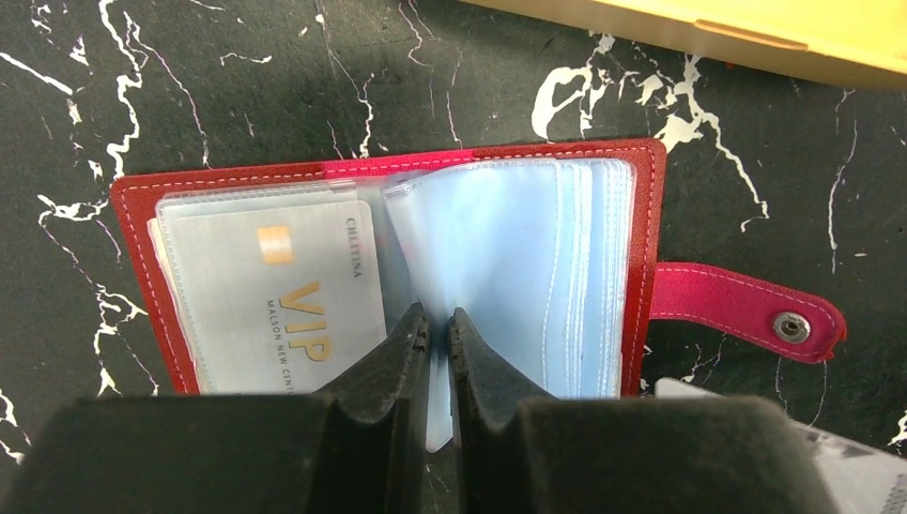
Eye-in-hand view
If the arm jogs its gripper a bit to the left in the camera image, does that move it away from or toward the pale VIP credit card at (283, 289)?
toward

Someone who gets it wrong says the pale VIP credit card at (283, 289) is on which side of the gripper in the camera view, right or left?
right

